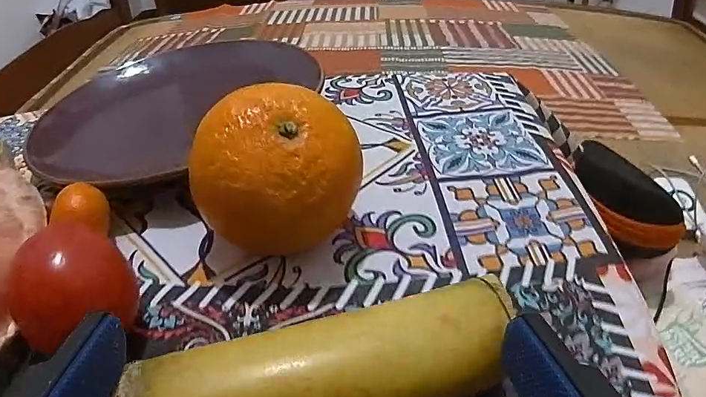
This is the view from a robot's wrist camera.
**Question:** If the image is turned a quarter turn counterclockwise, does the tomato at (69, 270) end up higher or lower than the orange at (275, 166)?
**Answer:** lower

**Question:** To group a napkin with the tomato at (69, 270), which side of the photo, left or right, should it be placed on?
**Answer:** left

